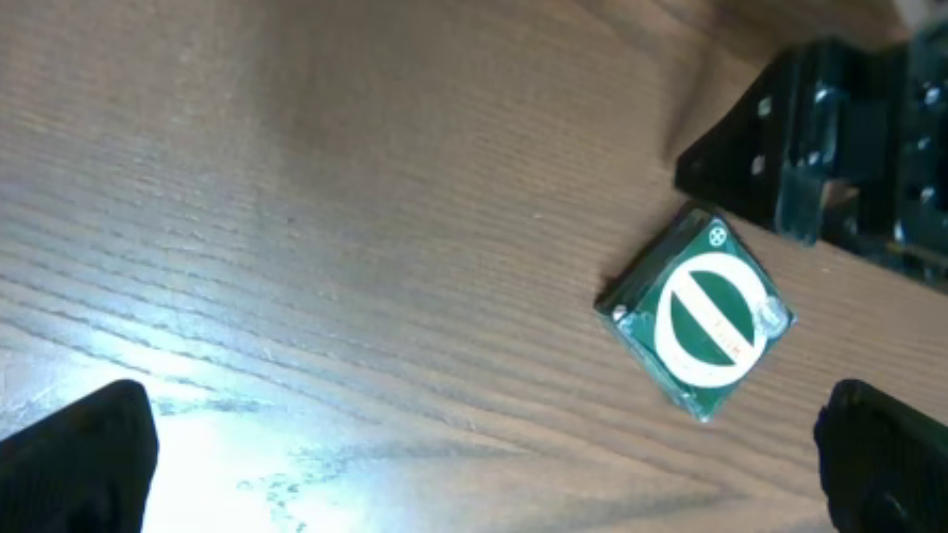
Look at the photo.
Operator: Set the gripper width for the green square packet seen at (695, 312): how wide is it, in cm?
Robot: approx. 6.7 centimetres
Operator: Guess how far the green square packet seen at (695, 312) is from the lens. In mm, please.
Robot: approx. 289 millimetres
